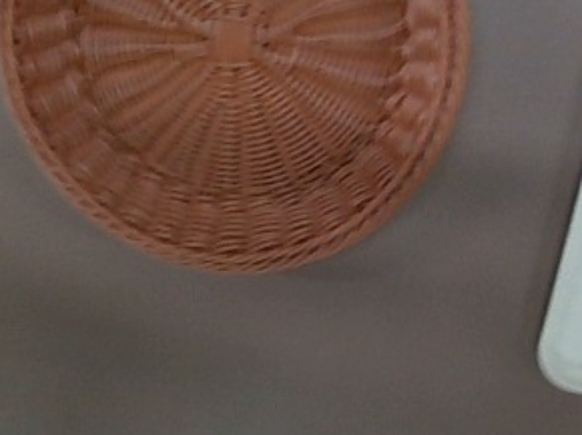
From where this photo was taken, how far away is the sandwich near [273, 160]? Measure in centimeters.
I'd need a view that shows the sandwich, and this one doesn't.
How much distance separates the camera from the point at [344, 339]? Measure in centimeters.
The photo places the point at [344, 339] at a depth of 58.2 cm.
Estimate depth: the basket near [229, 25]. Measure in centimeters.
The depth of the basket near [229, 25] is 51.2 cm.
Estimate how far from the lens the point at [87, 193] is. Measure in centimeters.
In this image, the depth of the point at [87, 193] is roughly 51.8 cm.
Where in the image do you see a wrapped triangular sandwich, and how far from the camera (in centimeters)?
I can't find the wrapped triangular sandwich in this picture.
